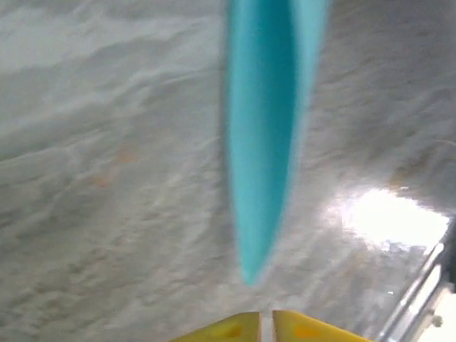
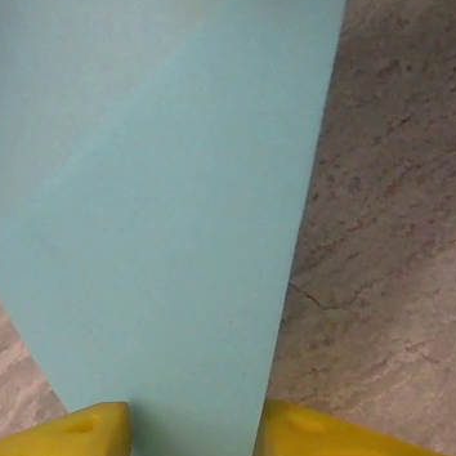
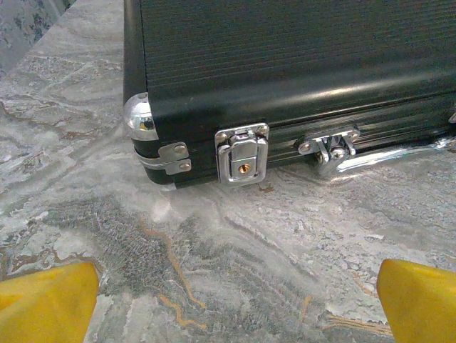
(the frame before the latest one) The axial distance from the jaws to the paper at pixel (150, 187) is 0.014m.
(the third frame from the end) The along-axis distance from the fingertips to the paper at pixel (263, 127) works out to 0.045m.
